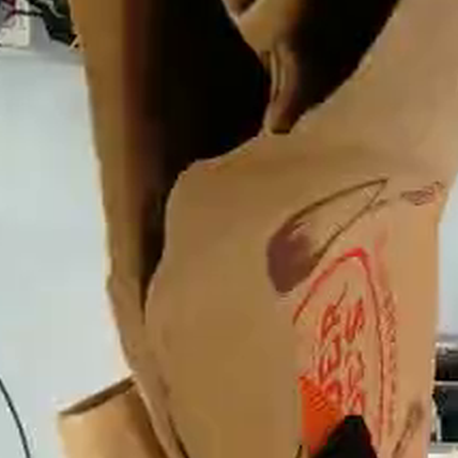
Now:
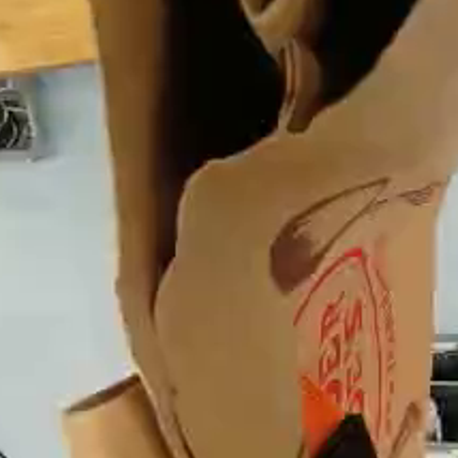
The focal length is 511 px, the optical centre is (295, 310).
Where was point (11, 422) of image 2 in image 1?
[12, 339]
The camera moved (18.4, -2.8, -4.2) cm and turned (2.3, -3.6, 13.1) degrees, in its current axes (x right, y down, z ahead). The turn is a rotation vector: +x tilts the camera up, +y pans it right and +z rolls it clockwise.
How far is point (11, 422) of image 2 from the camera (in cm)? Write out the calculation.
Match in image 1: (12, 339)
Lens distortion: small
Without the rotation = (12, 339) rotated by (-2.3, 3.6, -13.1) degrees = (67, 417)
Disparity in x = 67 - 11 = 56 px
Pixels from centre = 67 - 295 = -228 px
Depth = (focal length · move right - pixels from centre · move ahead) / disparity = (511 · 18.4 - (-228) · (-4.2)) / 56 = (9402.4 - 957.6) / 56 = 8444.8 / 56 = 150.8 cm
